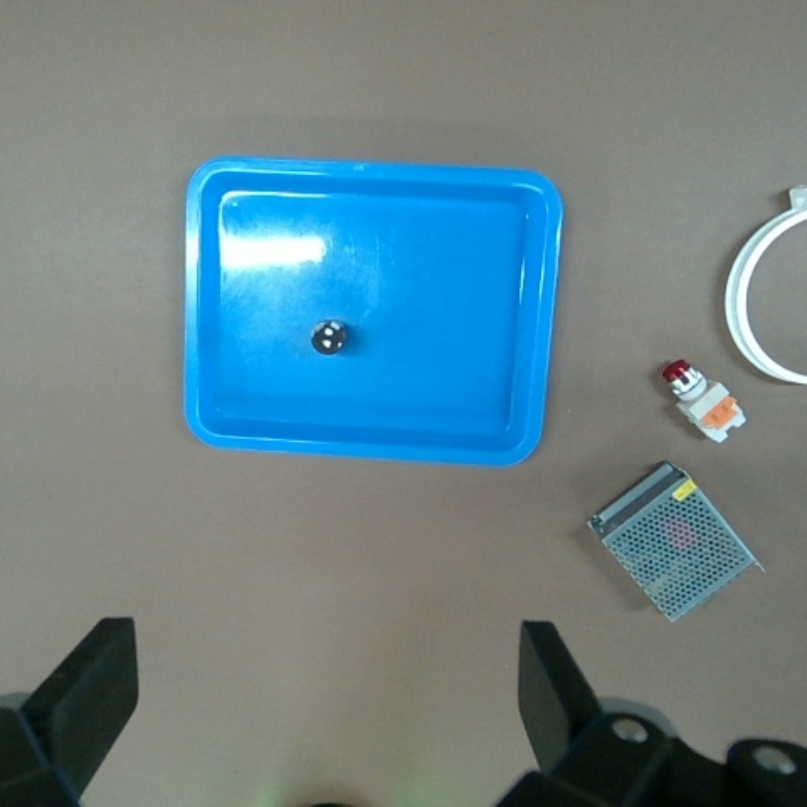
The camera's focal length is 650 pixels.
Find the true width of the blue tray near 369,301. about 0.335 meters
